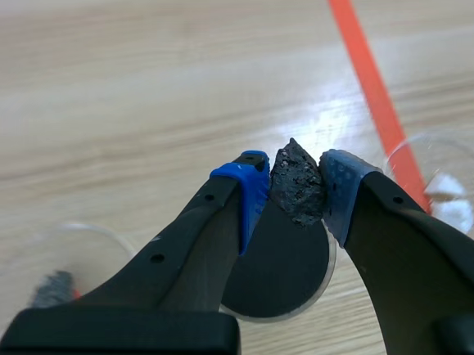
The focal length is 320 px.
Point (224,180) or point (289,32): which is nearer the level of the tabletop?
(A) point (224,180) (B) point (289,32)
B
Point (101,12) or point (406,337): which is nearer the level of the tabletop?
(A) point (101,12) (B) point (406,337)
A
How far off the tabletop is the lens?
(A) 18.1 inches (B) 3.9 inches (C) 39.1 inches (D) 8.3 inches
D
